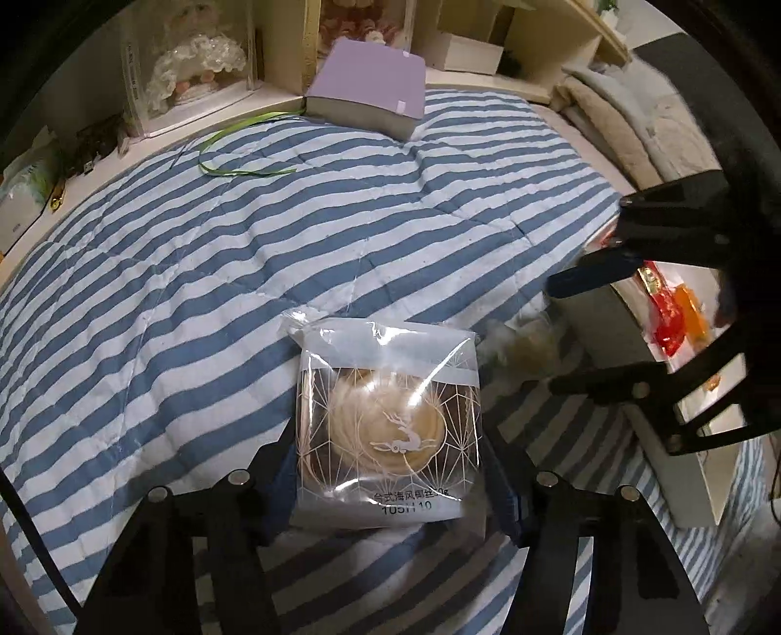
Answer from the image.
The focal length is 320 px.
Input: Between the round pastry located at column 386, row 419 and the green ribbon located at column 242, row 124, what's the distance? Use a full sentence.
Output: The estimated distance from the green ribbon located at column 242, row 124 to the round pastry located at column 386, row 419 is 24.8 centimeters.
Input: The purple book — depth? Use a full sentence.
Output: Along the camera's viewing axis, the purple book is 20.0 centimeters out.
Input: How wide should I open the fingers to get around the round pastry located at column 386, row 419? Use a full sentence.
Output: A gripper closing on the round pastry located at column 386, row 419 needs an opening of about 4.1 centimeters.
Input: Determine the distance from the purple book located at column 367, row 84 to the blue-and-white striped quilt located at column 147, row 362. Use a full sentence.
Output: The estimated distance from the blue-and-white striped quilt located at column 147, row 362 to the purple book located at column 367, row 84 is 26.0 centimeters.
